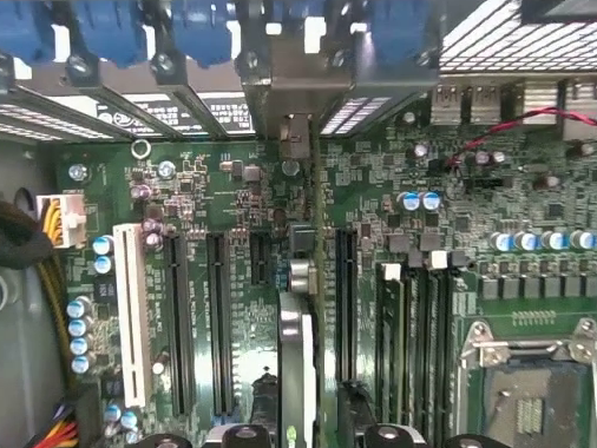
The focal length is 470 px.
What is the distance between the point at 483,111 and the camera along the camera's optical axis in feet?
0.690

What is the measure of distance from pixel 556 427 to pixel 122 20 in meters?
0.265

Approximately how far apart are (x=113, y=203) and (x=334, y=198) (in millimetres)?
105

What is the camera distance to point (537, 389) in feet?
0.767

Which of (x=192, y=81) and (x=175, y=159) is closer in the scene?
(x=192, y=81)

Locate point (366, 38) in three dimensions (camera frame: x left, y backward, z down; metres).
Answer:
(-0.016, -0.112, -0.044)

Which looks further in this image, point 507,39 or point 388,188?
point 388,188

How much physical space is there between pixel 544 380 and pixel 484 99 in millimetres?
143

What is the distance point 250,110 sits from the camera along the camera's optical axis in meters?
0.154

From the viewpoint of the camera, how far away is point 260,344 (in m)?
0.226

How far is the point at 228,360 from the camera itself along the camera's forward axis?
0.225 meters

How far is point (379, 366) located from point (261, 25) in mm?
173

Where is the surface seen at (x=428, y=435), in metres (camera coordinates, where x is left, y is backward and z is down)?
(-0.067, -0.233, 0.109)

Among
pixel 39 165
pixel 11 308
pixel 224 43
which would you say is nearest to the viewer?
pixel 224 43

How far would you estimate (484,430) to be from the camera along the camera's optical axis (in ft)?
0.769

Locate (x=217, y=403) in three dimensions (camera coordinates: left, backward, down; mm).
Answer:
(40, -226, 90)

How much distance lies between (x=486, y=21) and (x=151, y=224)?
0.506ft

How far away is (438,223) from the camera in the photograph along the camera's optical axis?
0.744 feet

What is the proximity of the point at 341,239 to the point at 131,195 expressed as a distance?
10.0 cm

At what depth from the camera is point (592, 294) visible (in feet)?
0.758

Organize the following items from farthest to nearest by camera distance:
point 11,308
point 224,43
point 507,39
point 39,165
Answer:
point 39,165, point 11,308, point 507,39, point 224,43

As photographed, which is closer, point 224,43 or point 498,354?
point 224,43

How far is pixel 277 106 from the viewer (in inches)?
5.53
